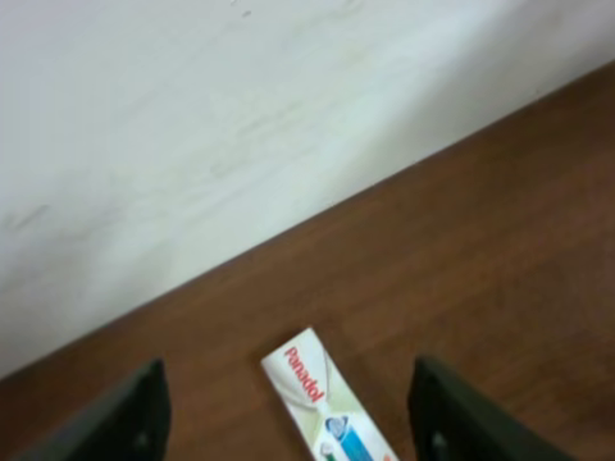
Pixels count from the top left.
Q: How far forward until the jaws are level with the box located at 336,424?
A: 14.6 centimeters
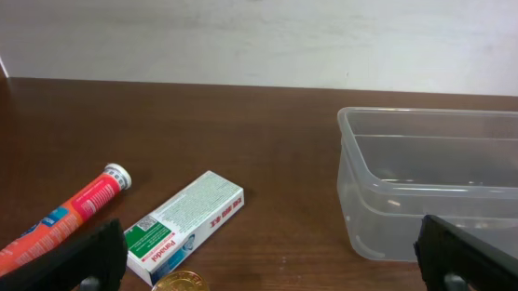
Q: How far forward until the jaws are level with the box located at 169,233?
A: 12.8 centimeters
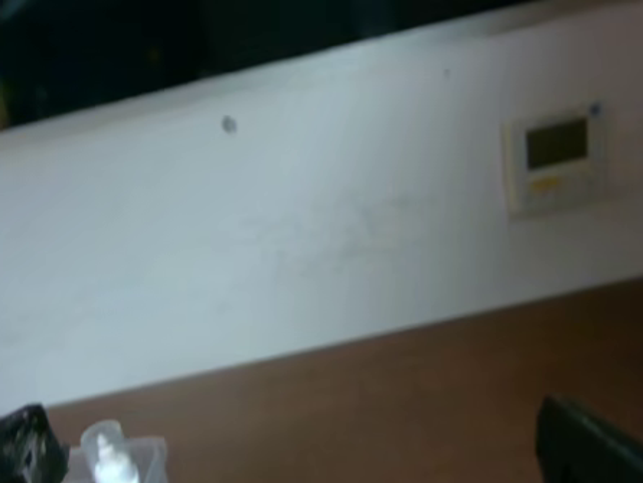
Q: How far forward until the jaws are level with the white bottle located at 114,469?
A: 18.4 centimeters
